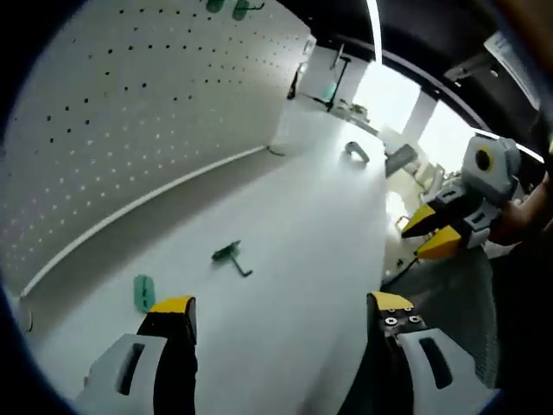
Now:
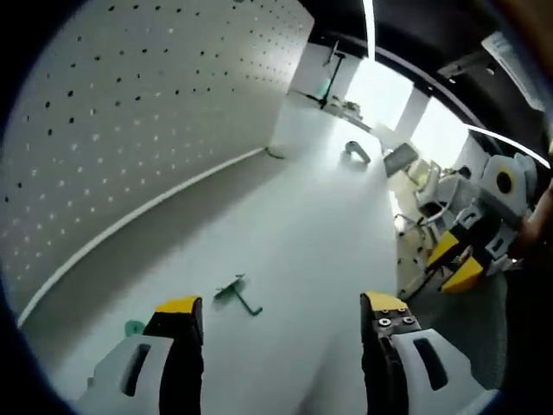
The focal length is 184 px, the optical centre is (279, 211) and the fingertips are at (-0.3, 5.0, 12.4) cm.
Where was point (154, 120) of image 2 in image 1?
[156, 120]
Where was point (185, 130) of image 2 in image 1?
[185, 128]
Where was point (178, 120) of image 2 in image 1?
[179, 120]
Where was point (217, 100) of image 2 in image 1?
[218, 101]
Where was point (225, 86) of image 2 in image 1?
[227, 87]
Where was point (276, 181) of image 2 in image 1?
[276, 174]
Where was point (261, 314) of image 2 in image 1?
[252, 277]
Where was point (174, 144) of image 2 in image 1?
[173, 142]
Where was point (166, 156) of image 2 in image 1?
[166, 151]
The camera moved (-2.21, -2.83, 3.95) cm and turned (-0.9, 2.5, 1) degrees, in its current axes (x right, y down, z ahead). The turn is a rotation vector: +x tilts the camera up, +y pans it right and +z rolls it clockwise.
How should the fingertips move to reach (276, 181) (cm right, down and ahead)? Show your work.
Same point in image 1: (276, 174)
Lens distortion: small
Corrected for the turn = (276, 174) rotated by (0.9, -2.5, -1) degrees = (267, 171)
Disparity in y = 171 − 181 = -10 px
Pixels from centre = 171 − 211 = -40 px
Depth = (focal length × move down − pixels from centre × move ahead) / disparity = (184 × (-2.83) − (-40) × 3.95) / (-10) = (-520.72 − (-158)) / (-10) = -362.72 / (-10) = 36.3 cm
Right of the camera = (x − centre x) × depth / focal length = (276 − 279) × 36.3 / 184 = -0.6 cm
Down from the camera = (y − centre y) × depth / focal length = (181 − 211) × 36.3 / 184 = -5.9 cm
Offset = (right, down, depth) − fingertips = (-0.6, -5.9, 36.3) − (-0.3, 5.0, 12.4) = (-0.3, -10.9, 23.9) cm
Is that point where the fingertips would close? no
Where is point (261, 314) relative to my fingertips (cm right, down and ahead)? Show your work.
Same point in image 1: (252, 277)
Lens distortion: too large to triangulate
Estimated depth ≈ 16.8 cm
Right of the camera ≈ -1.9 cm
Down from the camera ≈ 10.6 cm
Offset = (right, down, depth) − fingertips = (-1.9, 10.6, 16.8) − (-0.3, 5.0, 12.4) = (-1.6, 5.6, 4.4) cm
Is that point where the fingertips would close? no
